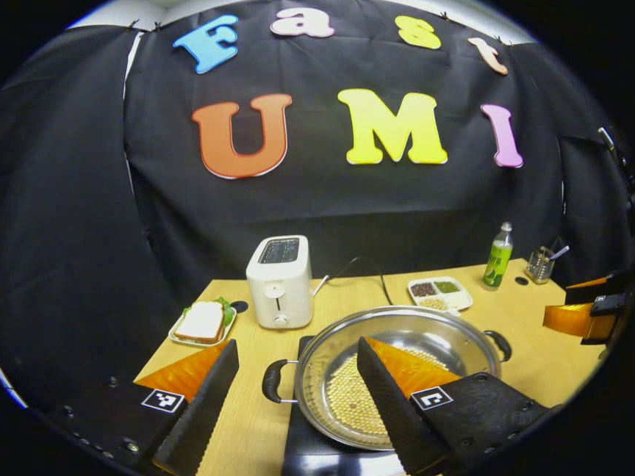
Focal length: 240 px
the spot at <374, 304> range from camera (inches) = 21.7
3D dist the spot at <280, 242> to the spot at <209, 344> (inches) = 12.9
lens-to-spot at <453, 271> distance (inches) = 25.4
